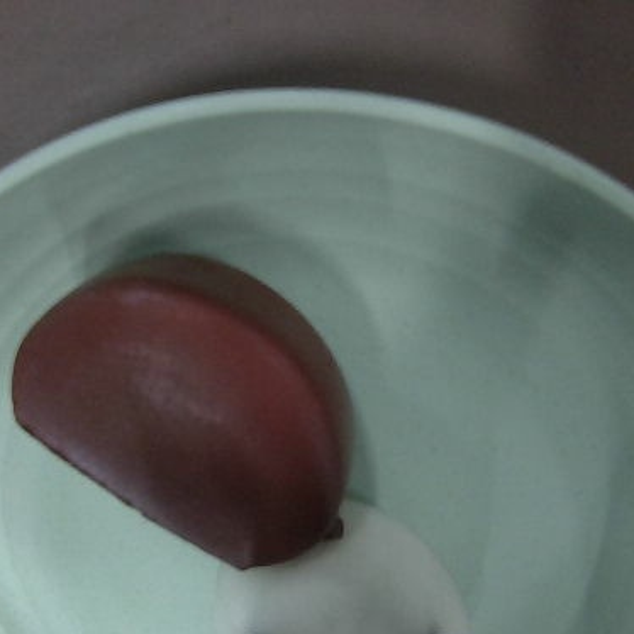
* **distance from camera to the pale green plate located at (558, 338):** 15.1 centimeters
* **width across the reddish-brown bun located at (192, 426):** 5.8 centimeters
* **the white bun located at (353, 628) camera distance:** 15.1 centimeters
